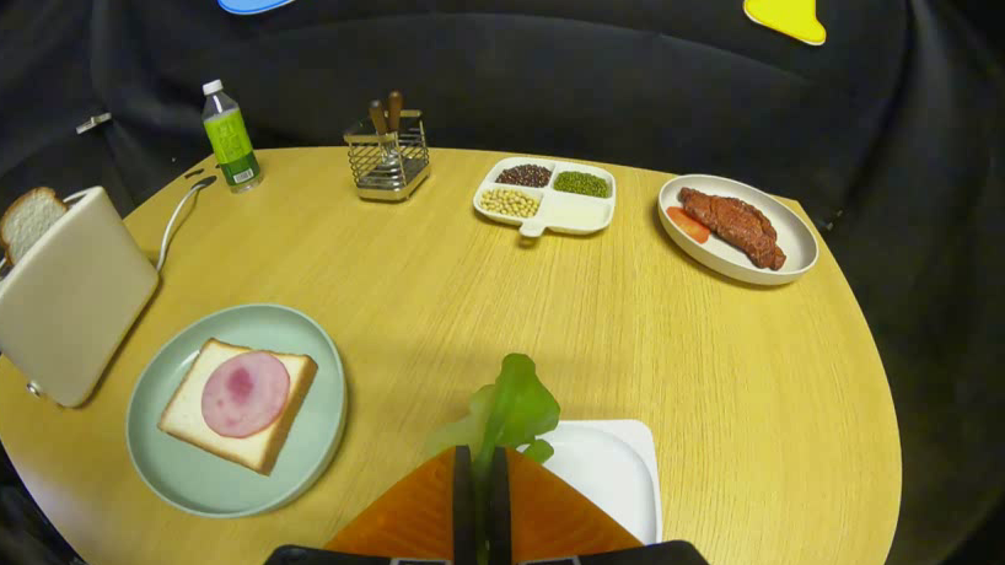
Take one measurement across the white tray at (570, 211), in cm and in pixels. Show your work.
True size: about 17.1 cm
Opposite edges: (475, 190), (614, 208)
Size in the image = sqrt((614 - 475)^2 + (208 - 190)^2) = 140 px
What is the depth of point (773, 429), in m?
0.236
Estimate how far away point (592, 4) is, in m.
0.434
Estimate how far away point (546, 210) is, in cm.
44.3
